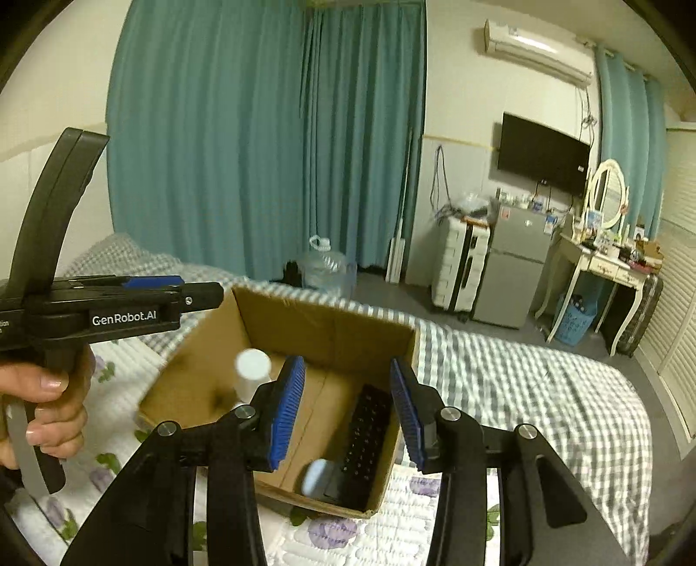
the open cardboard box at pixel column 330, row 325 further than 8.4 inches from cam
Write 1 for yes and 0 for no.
1
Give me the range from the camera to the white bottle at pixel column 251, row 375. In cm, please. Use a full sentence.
The distance from the camera to the white bottle at pixel column 251, row 375 is 22.9 centimeters.
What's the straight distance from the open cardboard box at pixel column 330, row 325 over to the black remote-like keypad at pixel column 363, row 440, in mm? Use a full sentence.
The distance from the open cardboard box at pixel column 330, row 325 to the black remote-like keypad at pixel column 363, row 440 is 128 millimeters.
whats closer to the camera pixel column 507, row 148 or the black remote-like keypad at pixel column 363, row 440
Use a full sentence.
Depth-wise, of pixel column 507, row 148 and the black remote-like keypad at pixel column 363, row 440, the nearer is the black remote-like keypad at pixel column 363, row 440.
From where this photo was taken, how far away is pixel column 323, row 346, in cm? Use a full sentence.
Along the camera's viewing axis, pixel column 323, row 346 is 31.5 centimeters out.
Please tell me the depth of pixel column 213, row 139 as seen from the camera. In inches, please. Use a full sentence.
Measured from the camera, pixel column 213, row 139 is 42.1 inches away.
